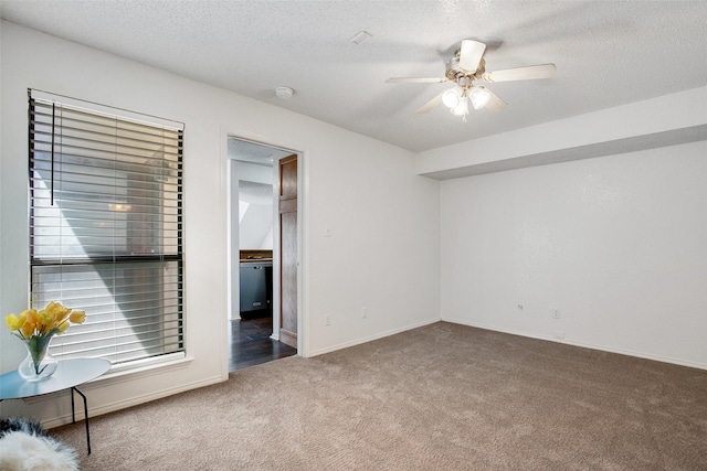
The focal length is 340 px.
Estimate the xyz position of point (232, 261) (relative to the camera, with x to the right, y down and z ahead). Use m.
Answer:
(-1.97, 0.43, 5.48)

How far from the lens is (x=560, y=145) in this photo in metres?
3.57

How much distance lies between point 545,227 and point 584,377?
1887mm

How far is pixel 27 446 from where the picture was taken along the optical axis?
146 cm

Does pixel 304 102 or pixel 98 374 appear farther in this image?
pixel 304 102

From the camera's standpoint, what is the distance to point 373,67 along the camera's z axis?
8.32 ft

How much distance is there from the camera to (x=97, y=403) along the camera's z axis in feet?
7.59

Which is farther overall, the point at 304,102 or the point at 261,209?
the point at 261,209

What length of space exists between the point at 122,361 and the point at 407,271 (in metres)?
3.36

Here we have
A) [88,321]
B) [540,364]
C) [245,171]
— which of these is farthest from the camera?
[245,171]

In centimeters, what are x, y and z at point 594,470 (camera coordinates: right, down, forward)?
(130, 126, 181)

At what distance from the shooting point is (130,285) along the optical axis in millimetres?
2527

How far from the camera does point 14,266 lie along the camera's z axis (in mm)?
2039

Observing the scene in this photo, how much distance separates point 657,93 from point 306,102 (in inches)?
123

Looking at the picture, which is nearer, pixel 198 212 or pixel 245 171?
pixel 198 212

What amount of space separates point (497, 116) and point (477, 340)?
2.65 m

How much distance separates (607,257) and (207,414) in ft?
14.1

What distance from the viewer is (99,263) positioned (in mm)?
2383

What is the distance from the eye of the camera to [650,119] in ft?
10.0

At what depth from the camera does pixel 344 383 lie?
2.90 meters

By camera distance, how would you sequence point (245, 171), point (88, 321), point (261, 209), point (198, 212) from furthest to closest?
point (261, 209) → point (245, 171) → point (198, 212) → point (88, 321)

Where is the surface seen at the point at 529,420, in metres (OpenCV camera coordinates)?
(1.21, 1.27, 2.30)

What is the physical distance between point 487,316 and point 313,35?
13.7 ft
